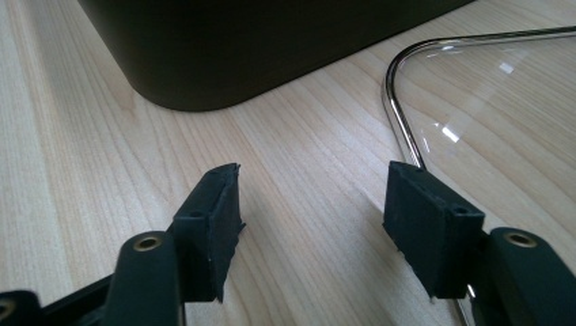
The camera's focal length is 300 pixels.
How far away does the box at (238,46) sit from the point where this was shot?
112 millimetres or so.
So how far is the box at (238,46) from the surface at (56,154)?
They're about 90 millimetres apart.
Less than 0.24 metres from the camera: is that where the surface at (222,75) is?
yep
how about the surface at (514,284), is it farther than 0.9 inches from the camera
yep
